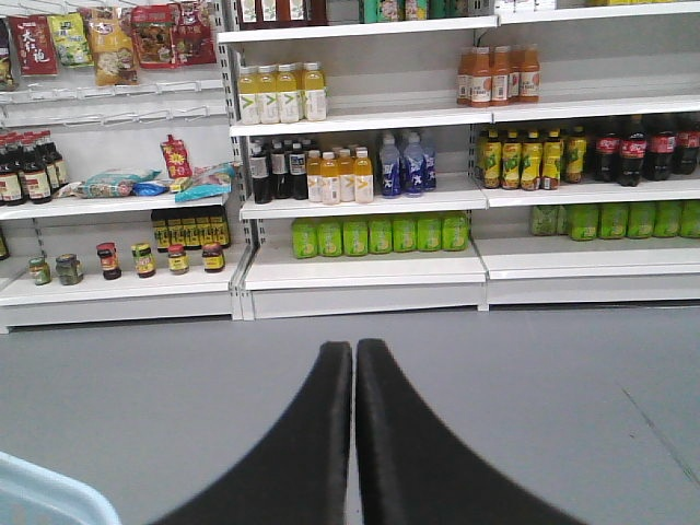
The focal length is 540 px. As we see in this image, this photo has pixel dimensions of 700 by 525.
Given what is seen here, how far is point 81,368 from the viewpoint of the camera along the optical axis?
72.55 inches

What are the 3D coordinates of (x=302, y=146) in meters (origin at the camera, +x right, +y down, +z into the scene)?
(-0.168, -0.371, 2.024)

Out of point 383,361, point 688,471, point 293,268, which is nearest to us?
point 383,361

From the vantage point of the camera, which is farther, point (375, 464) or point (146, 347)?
point (146, 347)

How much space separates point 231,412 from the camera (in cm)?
157.6

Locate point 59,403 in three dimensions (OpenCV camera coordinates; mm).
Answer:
(-883, 487, 1676)

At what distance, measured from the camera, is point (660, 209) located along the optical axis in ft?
6.784

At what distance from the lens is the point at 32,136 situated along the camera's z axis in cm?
210.2

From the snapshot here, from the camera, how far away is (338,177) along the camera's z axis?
192.0cm

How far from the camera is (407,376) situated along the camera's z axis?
5.517 feet

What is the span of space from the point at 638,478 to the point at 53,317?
1.974 meters

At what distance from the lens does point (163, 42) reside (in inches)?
80.26

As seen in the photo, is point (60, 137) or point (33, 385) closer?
point (33, 385)

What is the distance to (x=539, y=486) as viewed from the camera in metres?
1.271

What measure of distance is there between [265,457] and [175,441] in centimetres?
156.8

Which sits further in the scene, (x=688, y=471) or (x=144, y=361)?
(x=144, y=361)

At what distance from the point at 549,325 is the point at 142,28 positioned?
71.87 inches

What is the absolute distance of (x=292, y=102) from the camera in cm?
181.5

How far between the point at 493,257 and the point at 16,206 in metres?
1.778

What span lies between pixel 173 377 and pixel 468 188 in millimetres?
1235

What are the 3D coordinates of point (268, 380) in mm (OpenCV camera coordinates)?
(-248, 427, 1706)

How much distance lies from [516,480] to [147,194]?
1532 mm

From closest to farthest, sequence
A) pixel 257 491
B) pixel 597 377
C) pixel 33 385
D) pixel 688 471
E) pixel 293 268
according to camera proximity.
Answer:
pixel 257 491 → pixel 688 471 → pixel 597 377 → pixel 33 385 → pixel 293 268
